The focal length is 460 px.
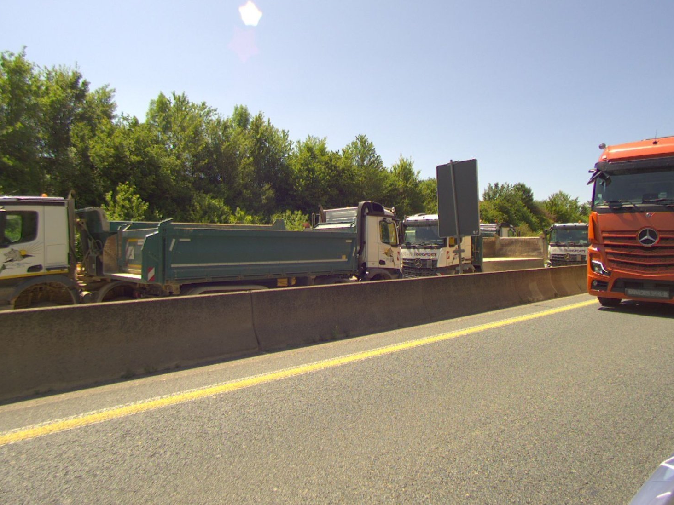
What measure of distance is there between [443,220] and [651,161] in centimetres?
488

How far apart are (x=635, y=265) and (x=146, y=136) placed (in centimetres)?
2985

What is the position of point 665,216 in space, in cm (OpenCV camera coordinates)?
(669, -71, 978)

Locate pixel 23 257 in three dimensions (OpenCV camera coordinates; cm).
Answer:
(-701, 11, 982)

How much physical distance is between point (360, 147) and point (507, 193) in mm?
33784

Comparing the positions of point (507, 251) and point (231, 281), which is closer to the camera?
point (231, 281)

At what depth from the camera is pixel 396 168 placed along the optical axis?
173 ft

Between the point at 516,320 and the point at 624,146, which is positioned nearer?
the point at 516,320

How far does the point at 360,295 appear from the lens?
7.93 m

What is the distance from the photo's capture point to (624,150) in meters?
10.6

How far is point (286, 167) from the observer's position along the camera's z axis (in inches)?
1743

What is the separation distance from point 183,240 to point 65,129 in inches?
1092

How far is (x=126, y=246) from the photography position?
1069 cm

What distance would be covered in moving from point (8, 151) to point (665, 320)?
3417 cm

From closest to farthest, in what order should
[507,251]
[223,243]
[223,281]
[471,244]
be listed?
[223,243] → [223,281] → [471,244] → [507,251]

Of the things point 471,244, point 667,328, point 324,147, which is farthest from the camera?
point 324,147

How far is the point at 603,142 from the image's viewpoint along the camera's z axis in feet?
36.6

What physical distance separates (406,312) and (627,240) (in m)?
5.38

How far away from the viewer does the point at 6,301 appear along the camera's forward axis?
31.9ft

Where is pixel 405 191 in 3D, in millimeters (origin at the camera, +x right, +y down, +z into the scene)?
(7540, -6599, 51461)

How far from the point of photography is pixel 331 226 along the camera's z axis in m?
14.2

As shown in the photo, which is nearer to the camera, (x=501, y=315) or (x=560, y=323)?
(x=560, y=323)

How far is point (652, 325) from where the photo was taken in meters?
8.57
